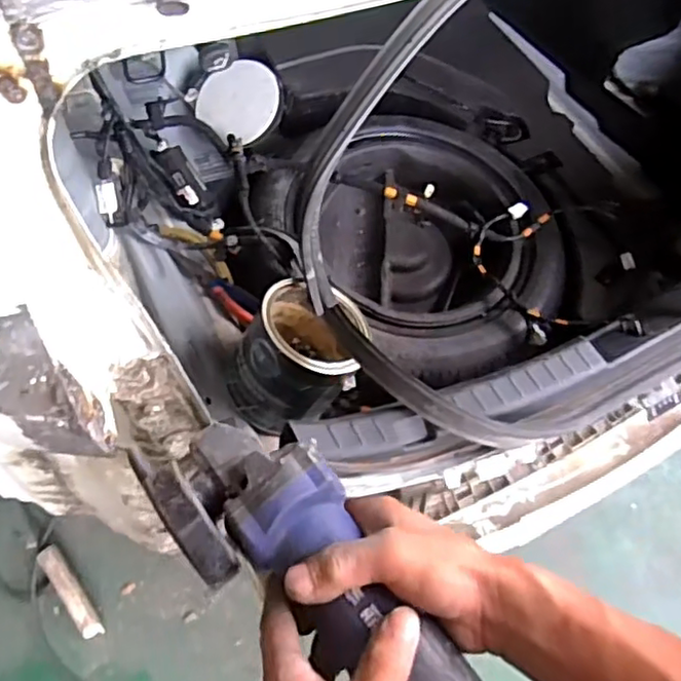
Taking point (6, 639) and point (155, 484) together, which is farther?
point (6, 639)

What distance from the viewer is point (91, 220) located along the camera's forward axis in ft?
3.12

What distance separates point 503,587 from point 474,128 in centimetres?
108.8

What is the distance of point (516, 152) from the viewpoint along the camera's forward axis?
4.268 feet

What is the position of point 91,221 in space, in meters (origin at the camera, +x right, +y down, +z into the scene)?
(-0.373, -0.180, 0.951)

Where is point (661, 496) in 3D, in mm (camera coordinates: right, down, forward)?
(697, 328, 1529)

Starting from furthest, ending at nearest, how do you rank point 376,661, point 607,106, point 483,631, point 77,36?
point 607,106 → point 77,36 → point 483,631 → point 376,661

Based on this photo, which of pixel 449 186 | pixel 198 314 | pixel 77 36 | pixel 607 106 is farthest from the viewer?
pixel 607 106

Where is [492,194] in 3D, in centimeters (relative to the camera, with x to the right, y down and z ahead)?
(28.0, -27.4, 120.2)

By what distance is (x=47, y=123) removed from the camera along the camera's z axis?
1.537ft

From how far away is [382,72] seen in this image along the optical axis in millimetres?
564

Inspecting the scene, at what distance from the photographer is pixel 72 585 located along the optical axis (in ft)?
4.13

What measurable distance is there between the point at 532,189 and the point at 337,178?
0.38 m

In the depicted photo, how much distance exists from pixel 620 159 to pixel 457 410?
84.3 cm

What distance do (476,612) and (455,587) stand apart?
17mm

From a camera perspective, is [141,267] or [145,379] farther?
[141,267]

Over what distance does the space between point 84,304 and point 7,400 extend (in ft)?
0.29

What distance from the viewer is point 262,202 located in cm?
112.4

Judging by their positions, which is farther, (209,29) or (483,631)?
(209,29)

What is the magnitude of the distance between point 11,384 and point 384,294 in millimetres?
807

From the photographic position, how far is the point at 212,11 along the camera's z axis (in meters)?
0.49

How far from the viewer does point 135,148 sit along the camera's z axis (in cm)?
98.8

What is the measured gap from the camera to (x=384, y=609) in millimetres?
397
